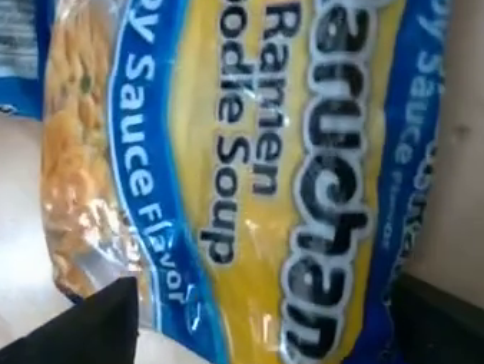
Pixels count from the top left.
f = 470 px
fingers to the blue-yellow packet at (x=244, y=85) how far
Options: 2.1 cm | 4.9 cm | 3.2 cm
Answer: 4.9 cm
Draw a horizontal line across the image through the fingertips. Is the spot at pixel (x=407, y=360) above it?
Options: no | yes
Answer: no
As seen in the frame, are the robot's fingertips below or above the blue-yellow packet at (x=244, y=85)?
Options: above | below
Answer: below
